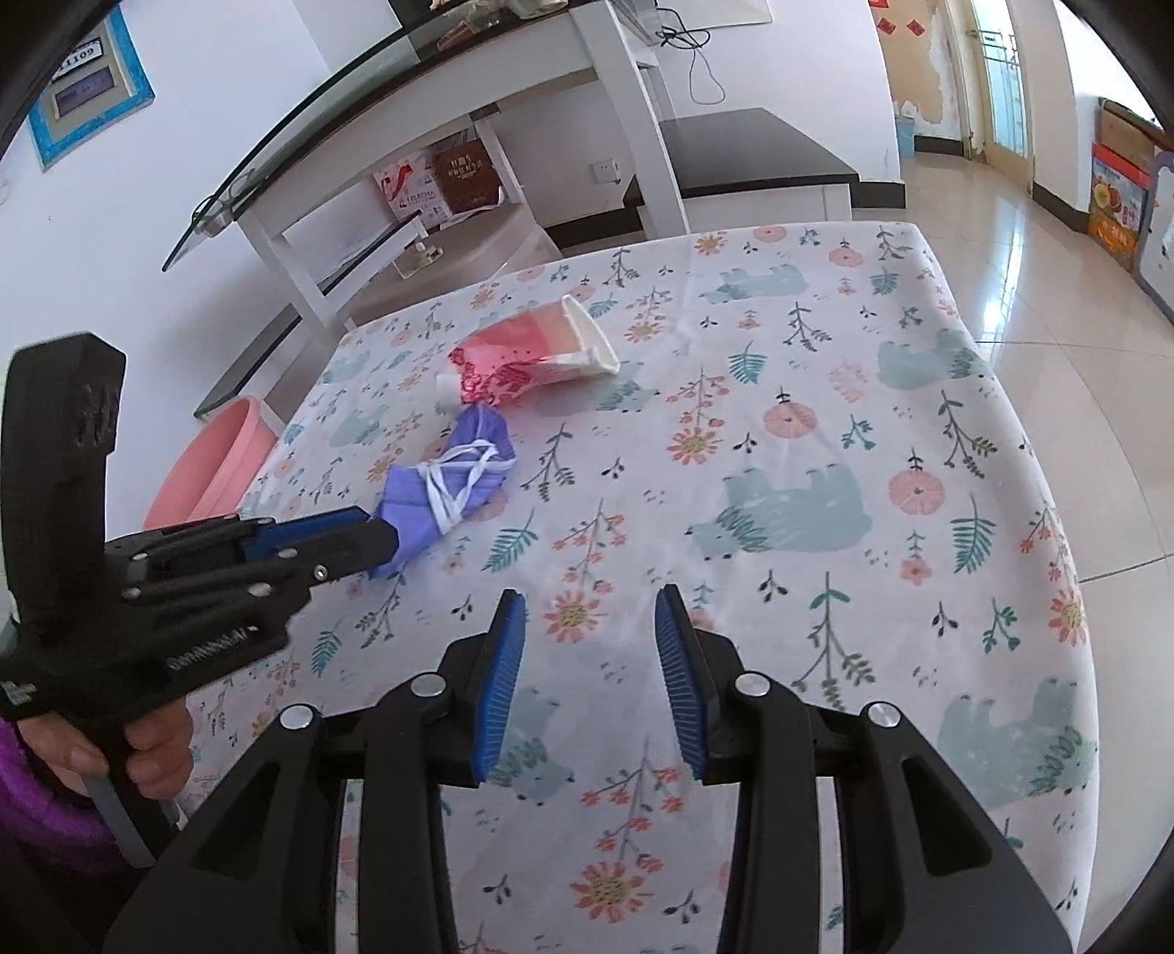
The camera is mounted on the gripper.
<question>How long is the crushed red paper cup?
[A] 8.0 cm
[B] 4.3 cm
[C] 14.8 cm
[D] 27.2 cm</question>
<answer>[A] 8.0 cm</answer>
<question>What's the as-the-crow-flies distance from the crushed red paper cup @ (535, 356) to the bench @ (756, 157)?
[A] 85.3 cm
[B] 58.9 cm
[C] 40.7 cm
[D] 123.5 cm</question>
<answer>[B] 58.9 cm</answer>
